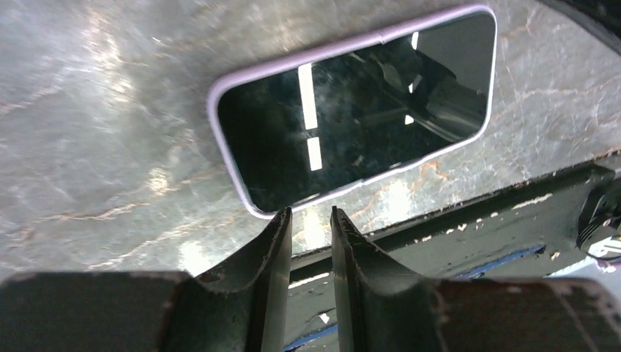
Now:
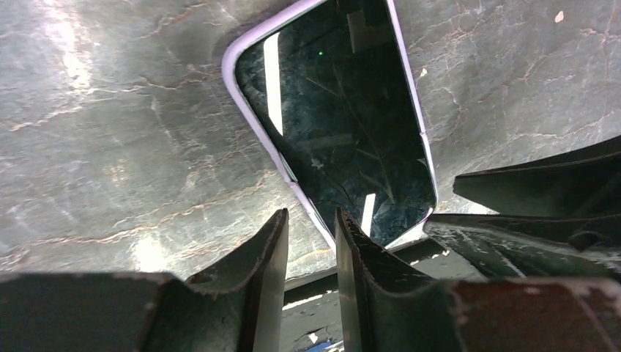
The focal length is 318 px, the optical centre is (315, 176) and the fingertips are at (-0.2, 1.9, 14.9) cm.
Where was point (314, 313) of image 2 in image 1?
[322, 293]
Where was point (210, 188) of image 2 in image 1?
[195, 163]
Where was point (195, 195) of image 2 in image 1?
[180, 170]
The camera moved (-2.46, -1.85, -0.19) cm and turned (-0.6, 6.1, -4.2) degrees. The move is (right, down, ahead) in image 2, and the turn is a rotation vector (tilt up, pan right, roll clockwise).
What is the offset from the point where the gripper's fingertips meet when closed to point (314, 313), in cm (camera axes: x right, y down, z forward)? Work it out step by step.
In image 1: (322, 293)
Lens distortion: small
With the camera's turn undone = (322, 293) rotated by (0.6, -6.1, 4.2) degrees = (280, 289)
Shift in x = 280 − 314 = -34 px
Pixels from centre = 280 − 315 = -35 px
Depth = (focal length × move right − pixels from centre × move ahead) / shift = (318 × (-2.46) − (-35) × (-0.19)) / (-34) = (-782.28 − 6.65) / (-34) = -788.93 / (-34) = 23.2 cm
Right of the camera = (x − centre x) × depth / focal length = (314 − 315) × 23.2 / 318 = -0.1 cm
Down from the camera = (y − centre y) × depth / focal length = (313 − 176) × 23.2 / 318 = 10.0 cm
From the fingertips = (right, down, depth) − fingertips = (-0.1, 10.0, 23.2) − (-0.2, 1.9, 14.9) = (0.1, 8.1, 8.3) cm
Between the fingers? no
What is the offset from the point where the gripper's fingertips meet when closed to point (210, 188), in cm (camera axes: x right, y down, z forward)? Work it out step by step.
In image 1: (195, 163)
Lens distortion: small
With the camera's turn undone = (195, 163) rotated by (0.6, -6.1, 4.2) degrees = (156, 149)
Shift in x = 156 − 210 = -54 px
Pixels from centre = 156 − 315 = -159 px
Depth = (focal length × move right − pixels from centre × move ahead) / shift = (318 × (-2.46) − (-159) × (-0.19)) / (-54) = (-782.28 − 30.21) / (-54) = -812.49 / (-54) = 15.0 cm
Right of the camera = (x − centre x) × depth / focal length = (210 − 315) × 15.0 / 318 = -5.0 cm
Down from the camera = (y − centre y) × depth / focal length = (188 − 176) × 15.0 / 318 = 0.6 cm
From the fingertips = (right, down, depth) − fingertips = (-5.0, 0.6, 15.0) − (-0.2, 1.9, 14.9) = (-4.8, -1.3, 0.1) cm
Between the fingers? maybe
